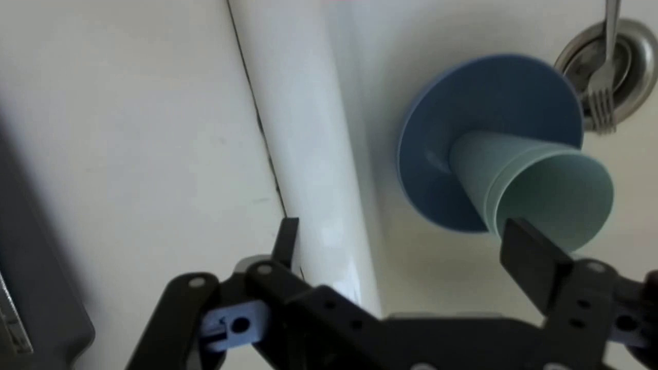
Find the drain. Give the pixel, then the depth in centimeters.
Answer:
(638, 75), 39.6 centimeters

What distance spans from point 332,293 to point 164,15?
0.545ft

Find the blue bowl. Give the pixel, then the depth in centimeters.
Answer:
(493, 98), 38.3 centimeters

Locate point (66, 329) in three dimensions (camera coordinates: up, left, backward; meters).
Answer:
(-0.091, 0.170, -0.243)

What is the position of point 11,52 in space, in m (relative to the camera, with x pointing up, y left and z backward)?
(0.068, 0.161, -0.190)

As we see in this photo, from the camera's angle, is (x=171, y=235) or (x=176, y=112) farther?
(x=171, y=235)

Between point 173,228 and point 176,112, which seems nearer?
point 176,112

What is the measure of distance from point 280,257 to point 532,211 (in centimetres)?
30.0

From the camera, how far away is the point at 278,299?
9.8 cm

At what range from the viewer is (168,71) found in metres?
0.197

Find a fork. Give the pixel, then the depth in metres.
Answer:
(603,82), 0.401 metres

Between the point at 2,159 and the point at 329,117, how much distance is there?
17.5 cm

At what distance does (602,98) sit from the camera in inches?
16.00

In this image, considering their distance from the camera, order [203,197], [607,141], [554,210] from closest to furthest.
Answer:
1. [203,197]
2. [554,210]
3. [607,141]

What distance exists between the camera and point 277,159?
0.210 m

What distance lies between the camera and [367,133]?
1.217ft

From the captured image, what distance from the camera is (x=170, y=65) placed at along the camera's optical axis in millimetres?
195

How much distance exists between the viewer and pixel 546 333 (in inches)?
3.12

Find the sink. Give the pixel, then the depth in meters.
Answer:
(313,154), 0.206 meters

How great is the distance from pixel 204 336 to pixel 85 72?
171mm

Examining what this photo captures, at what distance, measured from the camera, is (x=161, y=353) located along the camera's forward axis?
82 millimetres
